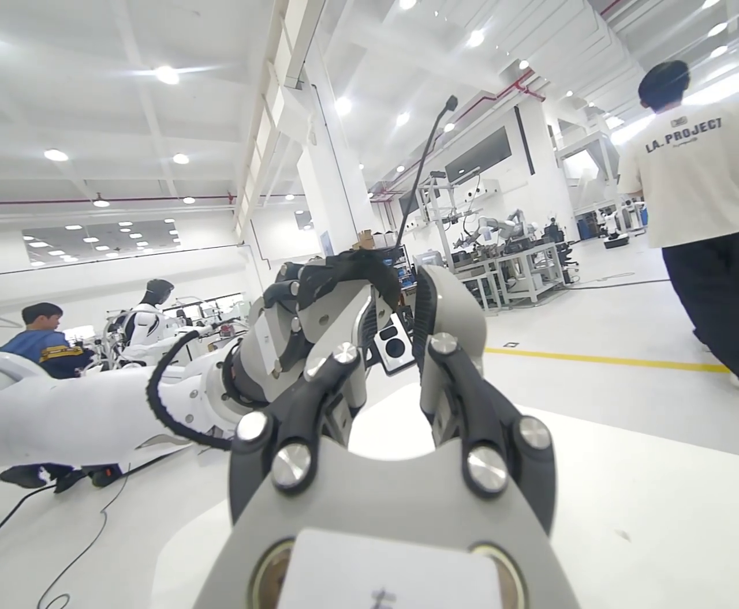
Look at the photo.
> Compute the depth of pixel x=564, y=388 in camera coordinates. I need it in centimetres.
165cm
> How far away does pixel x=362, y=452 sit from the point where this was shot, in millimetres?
514mm
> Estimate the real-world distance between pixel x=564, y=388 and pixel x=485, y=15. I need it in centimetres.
397cm
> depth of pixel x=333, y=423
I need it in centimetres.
8cm
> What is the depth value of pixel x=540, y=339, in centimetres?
247cm
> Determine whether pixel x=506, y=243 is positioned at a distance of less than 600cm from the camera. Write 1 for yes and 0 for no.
1
